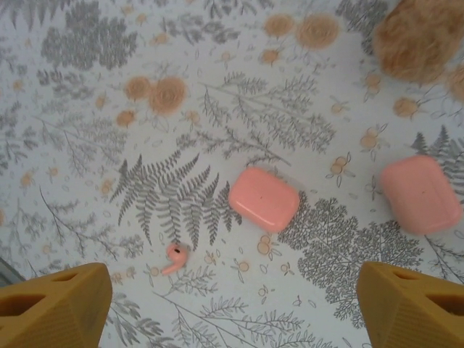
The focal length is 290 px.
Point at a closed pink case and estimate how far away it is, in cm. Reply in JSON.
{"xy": [264, 198], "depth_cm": 24.6}
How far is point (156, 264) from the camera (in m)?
0.278
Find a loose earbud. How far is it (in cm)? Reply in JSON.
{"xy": [175, 257], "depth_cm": 26.1}
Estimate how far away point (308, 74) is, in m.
0.283
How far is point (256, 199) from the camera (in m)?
0.248
